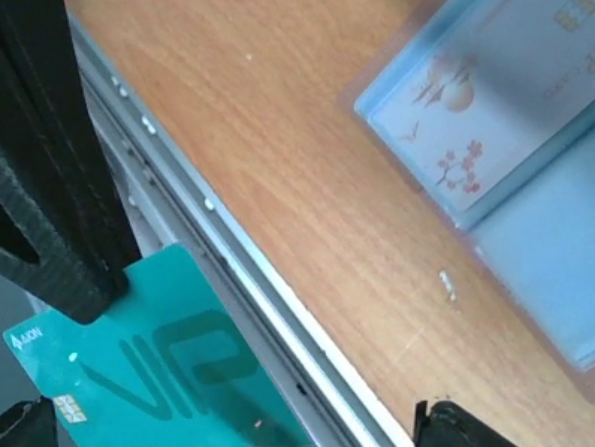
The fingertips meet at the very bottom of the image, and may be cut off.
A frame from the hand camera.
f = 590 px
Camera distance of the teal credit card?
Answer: It's about 4.7 in away.
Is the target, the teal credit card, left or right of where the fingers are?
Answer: Should be left.
